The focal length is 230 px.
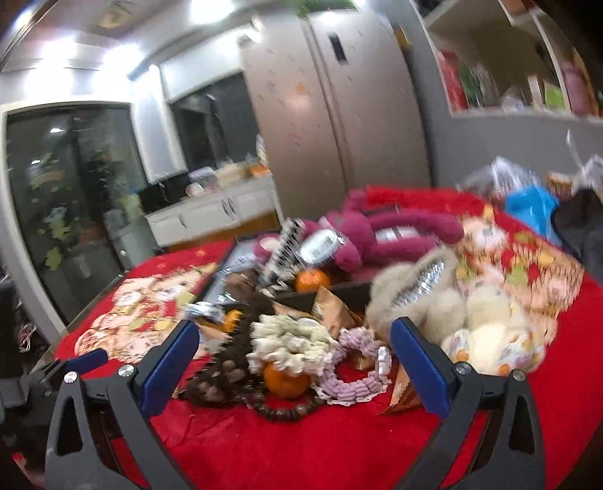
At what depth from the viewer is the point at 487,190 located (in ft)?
1.469

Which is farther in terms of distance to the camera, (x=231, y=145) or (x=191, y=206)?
(x=231, y=145)

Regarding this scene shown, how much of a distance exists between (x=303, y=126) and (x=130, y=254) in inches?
72.78

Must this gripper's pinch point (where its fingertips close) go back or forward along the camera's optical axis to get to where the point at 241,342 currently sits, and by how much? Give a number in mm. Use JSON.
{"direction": "forward", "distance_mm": 47}

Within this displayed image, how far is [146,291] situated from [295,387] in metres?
0.410

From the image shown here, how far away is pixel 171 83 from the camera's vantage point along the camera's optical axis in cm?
164.2

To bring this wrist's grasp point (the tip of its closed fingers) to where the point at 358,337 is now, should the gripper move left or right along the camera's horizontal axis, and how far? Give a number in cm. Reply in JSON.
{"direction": "right", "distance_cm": 4.9}

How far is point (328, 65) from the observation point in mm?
920

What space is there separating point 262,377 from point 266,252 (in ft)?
0.714

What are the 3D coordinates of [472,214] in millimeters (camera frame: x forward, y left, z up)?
(343, -337, 72)

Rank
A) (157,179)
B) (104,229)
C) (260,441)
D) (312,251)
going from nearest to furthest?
(260,441) → (312,251) → (104,229) → (157,179)

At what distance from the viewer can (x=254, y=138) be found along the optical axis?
1.927 meters

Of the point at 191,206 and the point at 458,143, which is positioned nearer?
the point at 458,143

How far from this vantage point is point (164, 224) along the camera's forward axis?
1.866 metres

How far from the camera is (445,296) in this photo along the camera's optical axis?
15.6cm

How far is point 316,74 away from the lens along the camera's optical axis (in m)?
0.954

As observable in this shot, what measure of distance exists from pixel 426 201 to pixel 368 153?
79.6cm

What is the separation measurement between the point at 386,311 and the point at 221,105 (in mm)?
2338

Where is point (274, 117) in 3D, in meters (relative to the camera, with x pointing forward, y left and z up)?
(1.086, 0.113, 0.719)

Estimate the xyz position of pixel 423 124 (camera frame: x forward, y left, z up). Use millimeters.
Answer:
(1037, -736, 734)

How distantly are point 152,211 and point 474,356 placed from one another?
2301mm

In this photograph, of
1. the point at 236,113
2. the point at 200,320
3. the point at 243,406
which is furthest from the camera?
the point at 236,113

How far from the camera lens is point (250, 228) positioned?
2.255ft

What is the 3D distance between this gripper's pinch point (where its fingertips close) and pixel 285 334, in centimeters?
5.0

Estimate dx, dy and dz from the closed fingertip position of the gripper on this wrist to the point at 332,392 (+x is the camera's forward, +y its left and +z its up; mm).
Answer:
(18, -26, -68)

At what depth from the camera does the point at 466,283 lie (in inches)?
8.58

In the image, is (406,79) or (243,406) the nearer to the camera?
(243,406)
